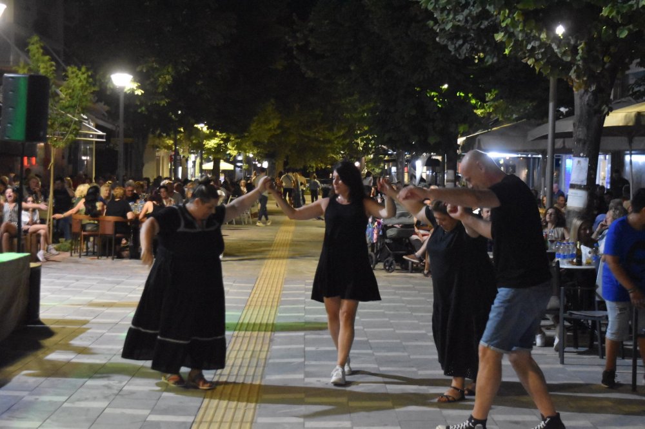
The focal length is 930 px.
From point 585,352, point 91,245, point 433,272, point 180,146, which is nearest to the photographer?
point 433,272

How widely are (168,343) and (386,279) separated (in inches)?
332

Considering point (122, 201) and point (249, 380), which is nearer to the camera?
point (249, 380)

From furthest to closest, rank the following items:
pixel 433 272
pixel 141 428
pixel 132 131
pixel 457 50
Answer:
pixel 132 131 > pixel 457 50 > pixel 433 272 > pixel 141 428

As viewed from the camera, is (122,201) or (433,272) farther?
(122,201)

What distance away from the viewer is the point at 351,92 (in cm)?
2423

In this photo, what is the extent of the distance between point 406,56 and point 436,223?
14291mm

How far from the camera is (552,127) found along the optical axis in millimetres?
14875

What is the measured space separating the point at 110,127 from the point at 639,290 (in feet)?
87.0

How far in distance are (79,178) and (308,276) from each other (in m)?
12.5

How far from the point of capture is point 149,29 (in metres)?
28.4

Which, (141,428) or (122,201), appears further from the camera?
(122,201)

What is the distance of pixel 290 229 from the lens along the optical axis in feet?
93.6

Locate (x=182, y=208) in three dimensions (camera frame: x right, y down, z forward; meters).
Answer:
(-1.10, -0.05, 7.29)

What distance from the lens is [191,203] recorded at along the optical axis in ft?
23.8

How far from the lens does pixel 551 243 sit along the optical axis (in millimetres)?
11219

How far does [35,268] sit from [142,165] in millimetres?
24951

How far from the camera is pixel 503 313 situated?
5.74m

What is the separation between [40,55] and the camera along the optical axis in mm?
19875

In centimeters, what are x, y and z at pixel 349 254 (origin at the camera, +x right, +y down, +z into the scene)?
(23, 33, 764)

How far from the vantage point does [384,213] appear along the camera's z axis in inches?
302

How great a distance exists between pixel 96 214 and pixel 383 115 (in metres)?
8.35

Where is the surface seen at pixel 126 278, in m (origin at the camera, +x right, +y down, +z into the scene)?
(-3.09, 1.01, 14.64)
